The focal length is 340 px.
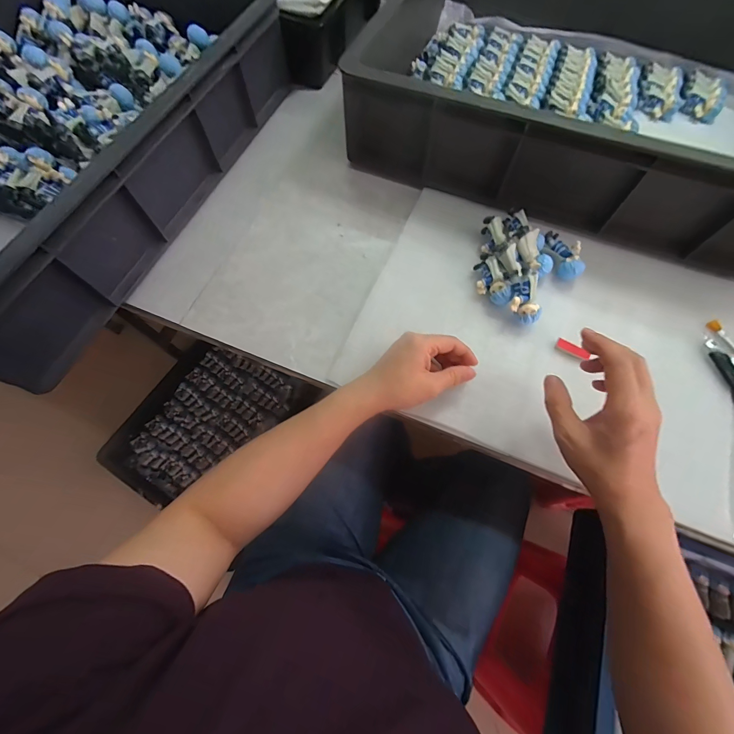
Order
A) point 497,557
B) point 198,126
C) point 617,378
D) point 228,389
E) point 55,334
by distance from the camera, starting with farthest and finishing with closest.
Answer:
point 228,389
point 497,557
point 198,126
point 55,334
point 617,378

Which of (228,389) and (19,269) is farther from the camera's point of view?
(228,389)

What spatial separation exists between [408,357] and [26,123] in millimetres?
589

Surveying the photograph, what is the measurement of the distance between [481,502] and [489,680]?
0.531 metres

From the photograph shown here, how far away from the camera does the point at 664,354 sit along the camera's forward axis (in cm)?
38.3

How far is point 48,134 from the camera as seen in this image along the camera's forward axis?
1.360 feet

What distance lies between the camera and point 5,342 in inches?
12.51

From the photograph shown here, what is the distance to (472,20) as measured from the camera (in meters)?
0.598

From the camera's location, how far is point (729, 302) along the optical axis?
0.399m

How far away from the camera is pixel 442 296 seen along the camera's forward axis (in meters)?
0.411

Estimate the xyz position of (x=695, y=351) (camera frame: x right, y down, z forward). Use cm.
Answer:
(36.9, -1.8, 38.1)

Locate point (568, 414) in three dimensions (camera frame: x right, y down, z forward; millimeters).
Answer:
(164, 39, 274)

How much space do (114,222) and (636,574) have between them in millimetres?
568

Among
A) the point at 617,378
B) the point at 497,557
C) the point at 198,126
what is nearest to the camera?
the point at 617,378

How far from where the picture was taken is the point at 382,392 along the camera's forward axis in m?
0.318

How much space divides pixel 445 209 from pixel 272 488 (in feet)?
1.342

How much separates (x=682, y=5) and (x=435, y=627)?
101.5cm

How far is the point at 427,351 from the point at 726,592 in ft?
1.941

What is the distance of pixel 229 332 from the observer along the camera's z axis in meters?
0.396

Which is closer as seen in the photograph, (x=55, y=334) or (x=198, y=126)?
(x=55, y=334)

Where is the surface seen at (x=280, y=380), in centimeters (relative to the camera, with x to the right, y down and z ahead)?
(-28.5, 4.4, 111.2)

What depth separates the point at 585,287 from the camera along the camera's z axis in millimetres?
415

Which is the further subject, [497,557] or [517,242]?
[497,557]
